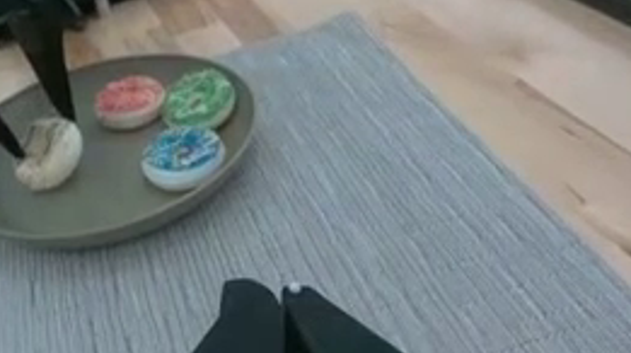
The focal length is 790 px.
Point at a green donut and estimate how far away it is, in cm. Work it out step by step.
Position in the image: (197, 105)
Endpoints: (165, 97), (235, 97)
Size in the image = 235 - 165 = 70 px
Actual size ≈ 4.7 cm
Distance from the camera = focal length · actual size / size in the image = 790 · 4.7 / 70 = 53.0 cm
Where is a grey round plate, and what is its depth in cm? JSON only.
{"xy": [107, 206], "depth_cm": 45.9}
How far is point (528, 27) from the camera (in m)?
0.547
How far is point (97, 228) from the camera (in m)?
0.445
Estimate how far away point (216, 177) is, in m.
0.445
